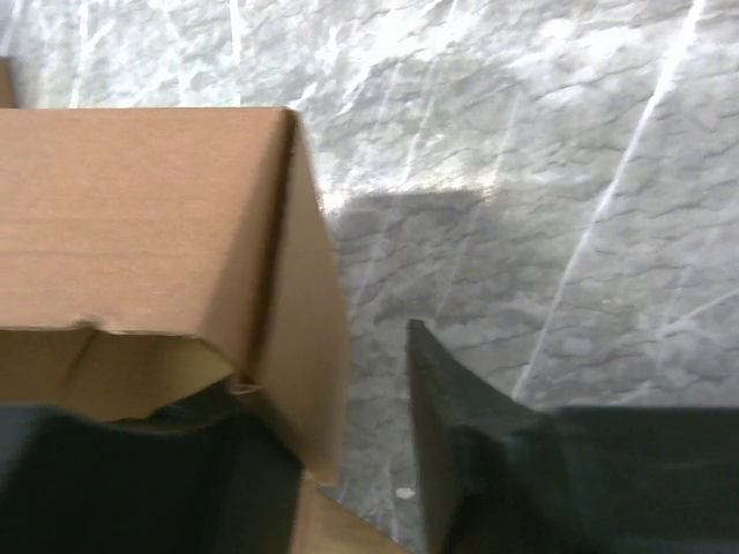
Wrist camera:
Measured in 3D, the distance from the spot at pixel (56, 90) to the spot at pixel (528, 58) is 27.5 centimeters.
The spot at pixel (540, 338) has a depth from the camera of 17.1 centimeters.
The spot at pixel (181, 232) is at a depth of 7.3 centimeters.
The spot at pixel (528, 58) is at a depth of 16.5 centimeters.
